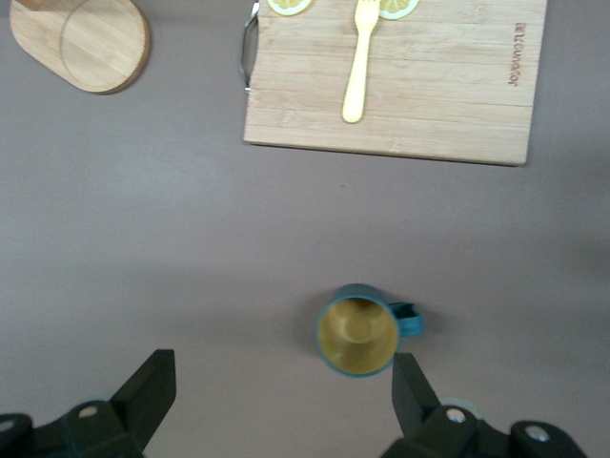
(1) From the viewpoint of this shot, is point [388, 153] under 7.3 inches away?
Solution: no
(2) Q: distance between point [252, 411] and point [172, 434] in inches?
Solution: 4.6 inches
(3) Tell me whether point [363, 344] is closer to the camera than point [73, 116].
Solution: yes
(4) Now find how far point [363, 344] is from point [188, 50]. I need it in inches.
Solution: 17.2 inches
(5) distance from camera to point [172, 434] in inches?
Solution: 19.4 inches
